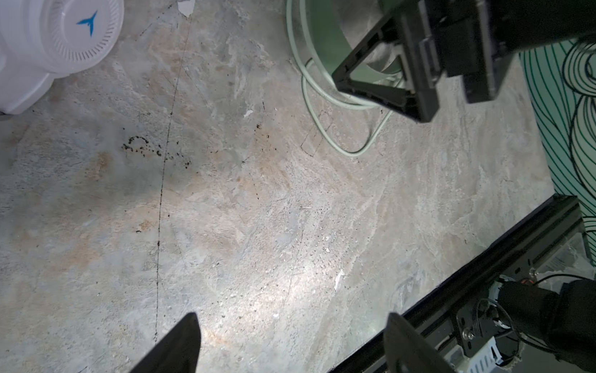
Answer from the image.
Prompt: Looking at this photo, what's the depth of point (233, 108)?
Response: 25.2cm

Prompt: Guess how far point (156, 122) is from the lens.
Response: 22.4cm

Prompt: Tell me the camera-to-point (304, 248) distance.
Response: 27.6cm

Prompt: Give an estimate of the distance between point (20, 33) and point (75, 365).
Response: 22.7cm

